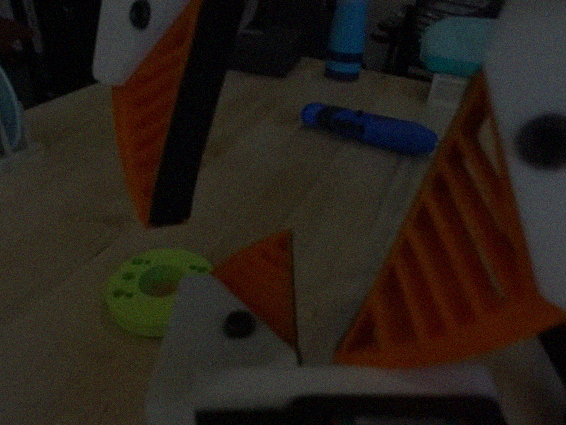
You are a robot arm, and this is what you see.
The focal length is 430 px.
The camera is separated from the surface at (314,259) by 0.43 m.
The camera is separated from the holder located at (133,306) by 0.34 m.
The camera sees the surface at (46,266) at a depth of 0.40 m.
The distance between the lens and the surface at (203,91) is 0.16 m.
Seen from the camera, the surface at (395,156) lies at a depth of 0.63 m.
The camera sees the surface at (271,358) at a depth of 0.10 m.
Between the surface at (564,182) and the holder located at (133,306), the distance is 0.32 m.
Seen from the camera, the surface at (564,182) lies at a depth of 0.08 m.
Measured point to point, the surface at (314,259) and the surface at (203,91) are 0.29 m apart.
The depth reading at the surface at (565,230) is 0.08 m.
